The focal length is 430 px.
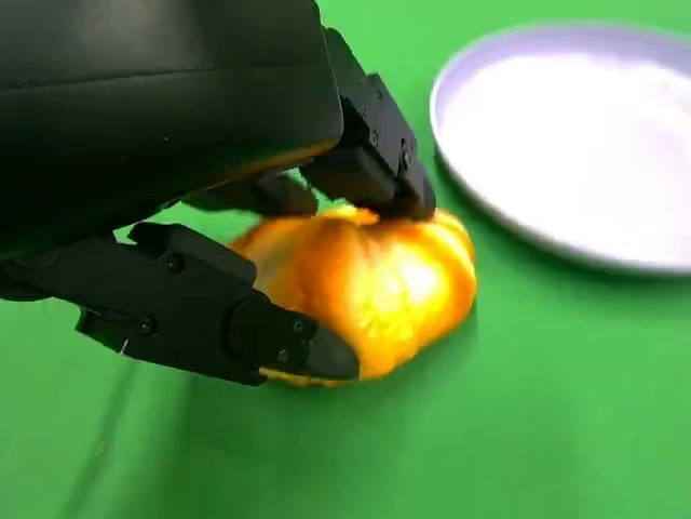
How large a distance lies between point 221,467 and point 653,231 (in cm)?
21.8

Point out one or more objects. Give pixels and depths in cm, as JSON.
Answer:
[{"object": "bun", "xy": [373, 285], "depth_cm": 13.6}]

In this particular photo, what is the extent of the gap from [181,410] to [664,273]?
0.202 metres

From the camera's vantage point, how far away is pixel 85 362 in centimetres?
18.1

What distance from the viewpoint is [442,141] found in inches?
8.47

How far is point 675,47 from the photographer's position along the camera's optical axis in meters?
0.262

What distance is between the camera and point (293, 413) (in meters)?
0.165

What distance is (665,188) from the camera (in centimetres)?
21.8

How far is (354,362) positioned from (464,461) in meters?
0.061

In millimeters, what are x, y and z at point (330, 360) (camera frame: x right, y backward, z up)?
(-6, -123, -29)

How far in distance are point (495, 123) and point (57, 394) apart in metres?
0.259

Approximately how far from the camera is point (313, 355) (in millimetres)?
117

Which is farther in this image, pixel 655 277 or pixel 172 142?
pixel 655 277

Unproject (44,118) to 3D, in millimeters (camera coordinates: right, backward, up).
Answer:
(-38, -52, 18)

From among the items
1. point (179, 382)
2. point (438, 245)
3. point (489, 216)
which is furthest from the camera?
point (489, 216)

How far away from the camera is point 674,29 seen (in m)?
0.313

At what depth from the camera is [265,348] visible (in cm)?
10.6

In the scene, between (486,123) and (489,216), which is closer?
(489,216)
